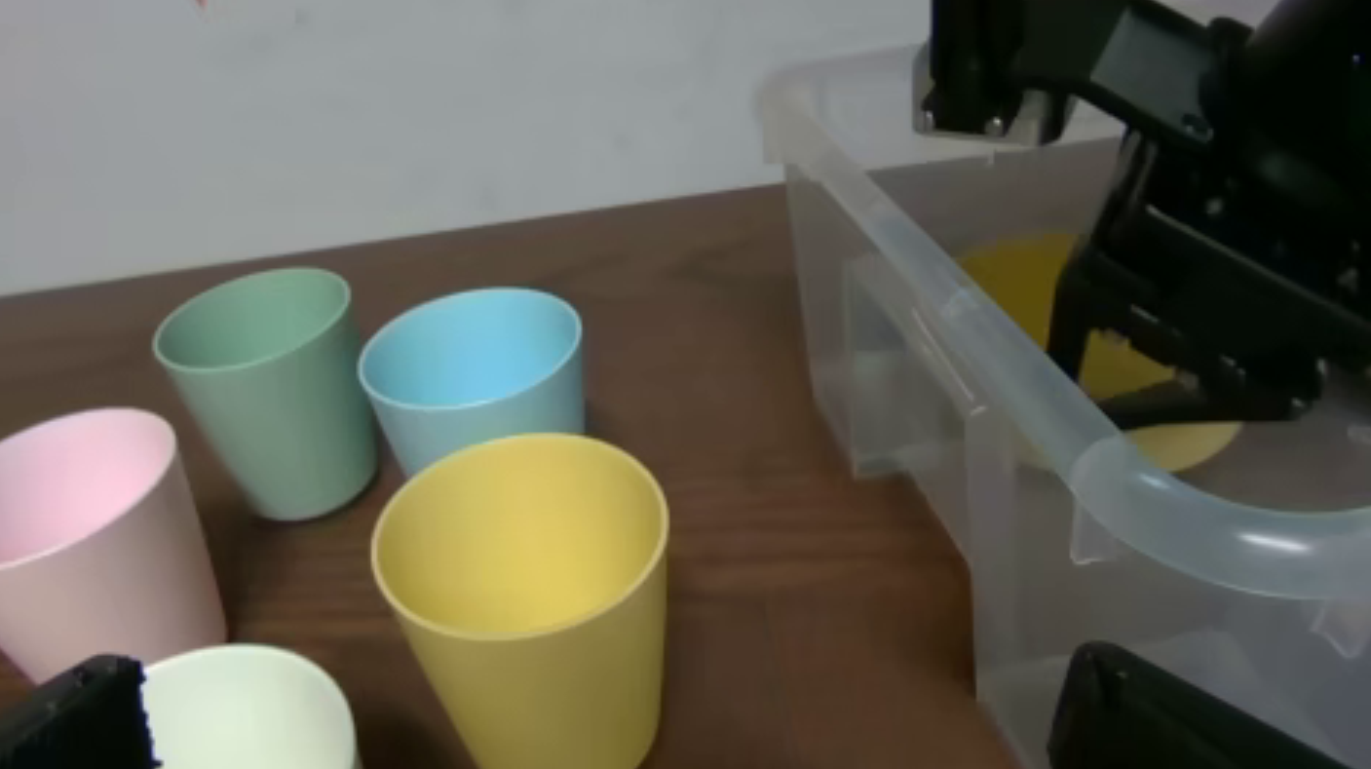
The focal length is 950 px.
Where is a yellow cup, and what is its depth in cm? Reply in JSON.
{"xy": [521, 536], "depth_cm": 28.5}
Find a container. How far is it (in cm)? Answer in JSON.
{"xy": [1293, 568], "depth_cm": 14.1}
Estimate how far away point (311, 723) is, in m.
0.211
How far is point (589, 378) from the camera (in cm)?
44.9
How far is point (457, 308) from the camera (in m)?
0.350
